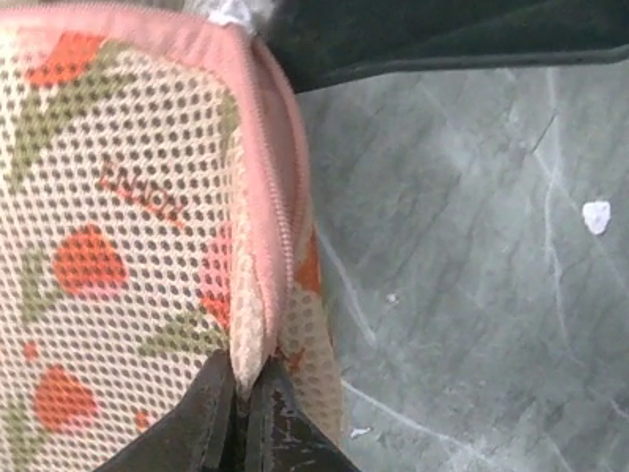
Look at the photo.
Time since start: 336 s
1. How far is the point at 465,378 away from the laundry bag located at 40,270 in cm?
13.6cm
2. 8cm: is the point at 145,280 farther than that from the camera? Answer yes or no.
Yes
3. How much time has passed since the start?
336 seconds have passed since the start.
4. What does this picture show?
It shows a close-up of dark gripper fingers at a patterned mesh pouch with a pink zipper, on a grey marbled surface.
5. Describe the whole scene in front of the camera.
A mesh pouch with a pink zipper and a red and green floral print fills the left side, with dark gripper fingers at the bottom edge touching it. The surface to the right is grey with pale, marble-like veins and a few small white bits on it. Something dark lies along the top right.
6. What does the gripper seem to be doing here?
Grasping the edge of a zippered pouch
7. Does the point at 552,98 lie farther from the camera than the laundry bag located at 40,270? Answer yes or no.
Yes
